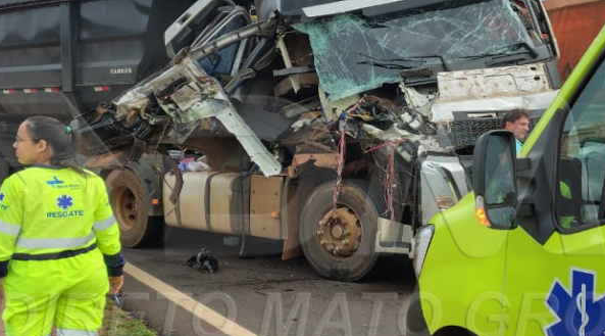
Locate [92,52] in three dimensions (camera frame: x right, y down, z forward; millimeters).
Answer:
(-2372, -1312, 10617)

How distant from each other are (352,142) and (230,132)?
117 centimetres

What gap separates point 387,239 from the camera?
7.47 m

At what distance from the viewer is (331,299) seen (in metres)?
7.41

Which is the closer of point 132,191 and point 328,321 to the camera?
point 328,321

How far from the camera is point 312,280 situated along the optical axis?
8215 mm

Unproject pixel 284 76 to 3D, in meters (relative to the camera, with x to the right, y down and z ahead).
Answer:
(-0.16, -0.84, 8.36)

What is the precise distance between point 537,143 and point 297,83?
5.47 meters

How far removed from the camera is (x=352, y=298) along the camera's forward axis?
7426 mm

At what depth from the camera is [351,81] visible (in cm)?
789

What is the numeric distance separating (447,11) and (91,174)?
15.9ft

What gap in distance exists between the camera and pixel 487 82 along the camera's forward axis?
7.97 metres

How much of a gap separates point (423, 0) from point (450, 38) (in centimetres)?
43

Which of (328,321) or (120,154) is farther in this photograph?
(120,154)

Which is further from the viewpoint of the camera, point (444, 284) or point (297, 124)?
point (297, 124)

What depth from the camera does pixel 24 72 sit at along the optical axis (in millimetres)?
11852

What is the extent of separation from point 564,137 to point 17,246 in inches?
102

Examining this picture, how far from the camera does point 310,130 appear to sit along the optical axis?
8.26 meters

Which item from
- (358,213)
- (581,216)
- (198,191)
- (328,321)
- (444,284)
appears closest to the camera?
(581,216)

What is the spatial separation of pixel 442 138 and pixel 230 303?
2.20 metres

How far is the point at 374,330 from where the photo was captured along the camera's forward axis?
20.7 feet

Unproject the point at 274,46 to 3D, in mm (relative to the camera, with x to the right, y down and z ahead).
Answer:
(-245, -1118, 8385)

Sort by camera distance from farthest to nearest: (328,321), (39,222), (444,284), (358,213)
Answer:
(358,213), (328,321), (39,222), (444,284)
